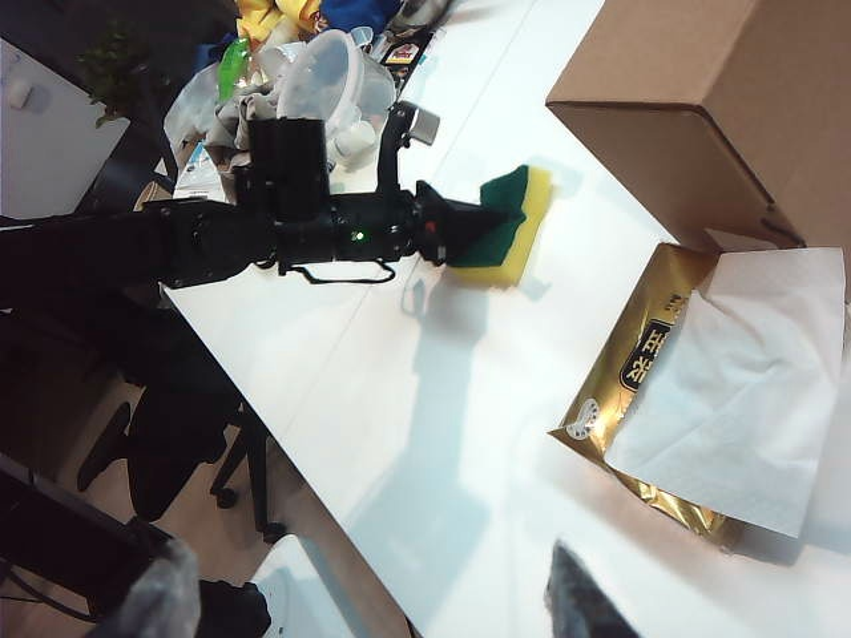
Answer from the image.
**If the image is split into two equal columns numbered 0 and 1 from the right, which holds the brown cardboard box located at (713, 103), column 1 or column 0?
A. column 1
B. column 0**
B

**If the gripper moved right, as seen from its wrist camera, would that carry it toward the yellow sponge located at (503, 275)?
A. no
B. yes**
B

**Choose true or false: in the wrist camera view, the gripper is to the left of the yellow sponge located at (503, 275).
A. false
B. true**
B

